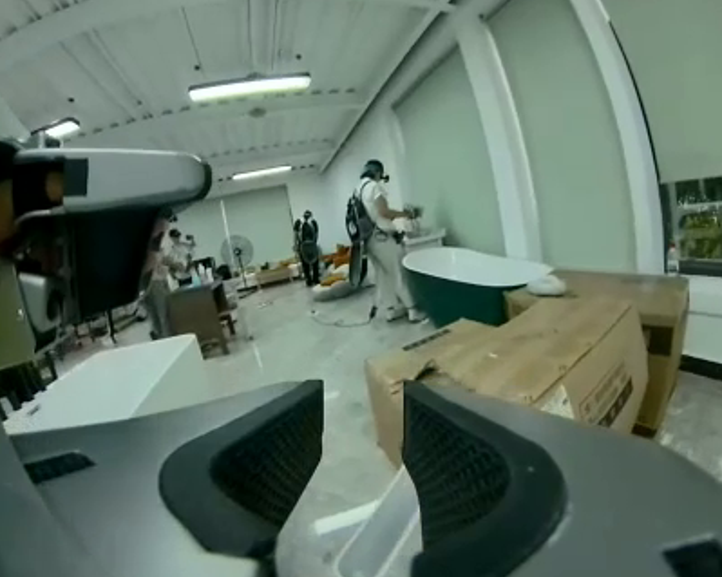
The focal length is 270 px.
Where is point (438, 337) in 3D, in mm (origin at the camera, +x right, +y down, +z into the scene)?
(336, 216, 1171)

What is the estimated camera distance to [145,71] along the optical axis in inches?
64.31

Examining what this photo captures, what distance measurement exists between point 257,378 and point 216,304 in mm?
1095

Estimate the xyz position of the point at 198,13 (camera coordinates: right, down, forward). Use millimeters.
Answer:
(-1236, -1991, 1233)

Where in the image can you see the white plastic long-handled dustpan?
[388,530]

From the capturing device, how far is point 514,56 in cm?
141.2

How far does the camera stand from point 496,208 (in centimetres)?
214.5

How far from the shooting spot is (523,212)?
5.786 feet

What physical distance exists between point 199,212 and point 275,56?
10.607 feet

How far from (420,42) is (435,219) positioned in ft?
6.318

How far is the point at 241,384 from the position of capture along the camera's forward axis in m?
2.023

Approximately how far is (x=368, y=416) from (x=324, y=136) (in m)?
4.522

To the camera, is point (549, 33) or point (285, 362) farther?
point (285, 362)

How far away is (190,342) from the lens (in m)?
1.364

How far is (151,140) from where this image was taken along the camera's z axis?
9.410 ft

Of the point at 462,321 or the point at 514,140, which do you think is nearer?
the point at 462,321

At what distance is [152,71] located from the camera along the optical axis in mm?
1674

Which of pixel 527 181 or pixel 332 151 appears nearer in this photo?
pixel 527 181
